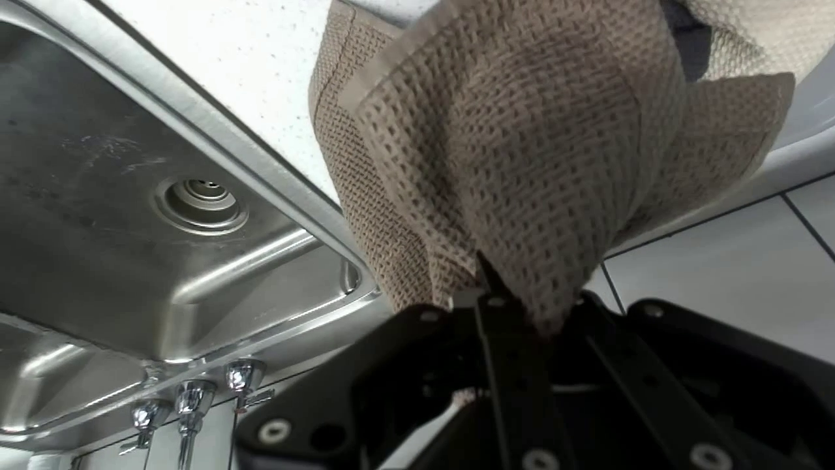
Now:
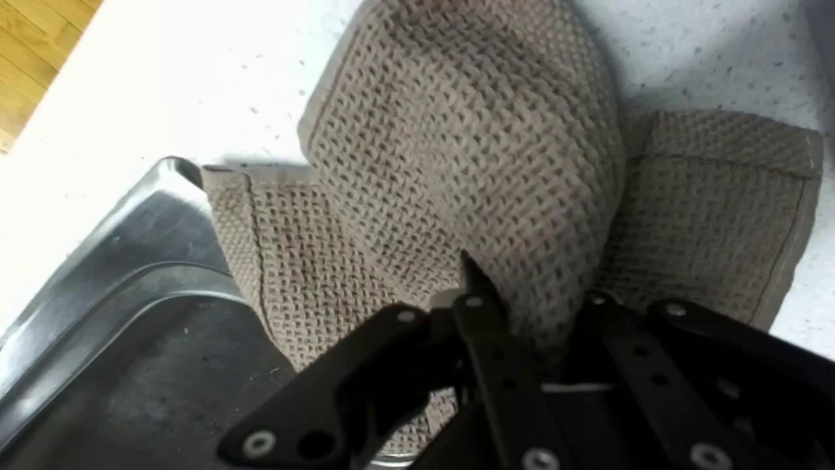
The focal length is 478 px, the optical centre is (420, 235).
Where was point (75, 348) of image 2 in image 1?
out of view
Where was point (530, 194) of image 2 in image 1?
moved
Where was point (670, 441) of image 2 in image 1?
on the gripper
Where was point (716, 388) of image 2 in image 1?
on the gripper
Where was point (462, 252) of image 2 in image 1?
moved
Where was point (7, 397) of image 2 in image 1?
out of view
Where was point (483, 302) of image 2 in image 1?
on the gripper
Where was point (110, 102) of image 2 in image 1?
out of view
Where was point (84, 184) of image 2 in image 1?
out of view
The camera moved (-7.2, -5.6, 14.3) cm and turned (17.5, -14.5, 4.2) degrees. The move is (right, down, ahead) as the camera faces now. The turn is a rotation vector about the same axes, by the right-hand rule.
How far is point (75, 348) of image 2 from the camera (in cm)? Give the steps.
Match in image 1: out of view, so can't triangulate
Depth: about 25.4 cm
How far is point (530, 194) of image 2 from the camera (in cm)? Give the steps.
Match in image 1: it moved, so can't triangulate
Depth: about 13.2 cm
